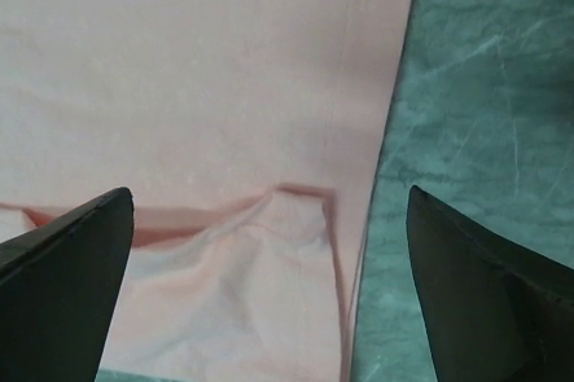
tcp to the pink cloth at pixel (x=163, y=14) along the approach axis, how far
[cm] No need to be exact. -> 10 cm
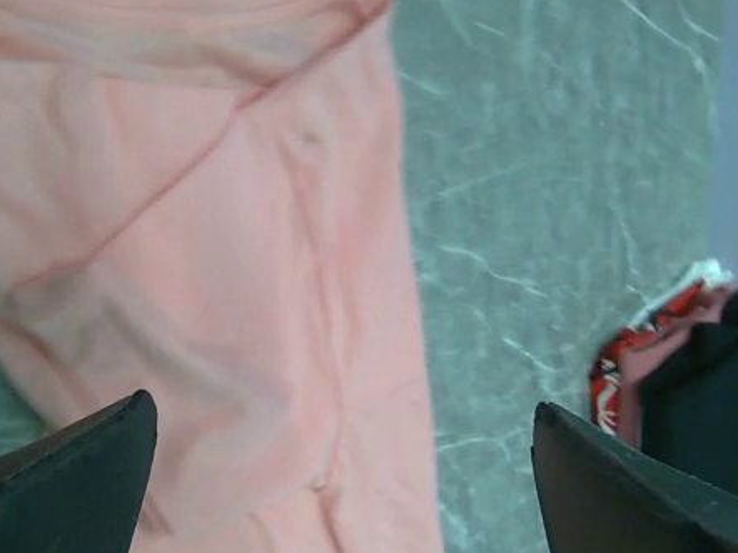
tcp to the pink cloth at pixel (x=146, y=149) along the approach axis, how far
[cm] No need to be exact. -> 16 cm
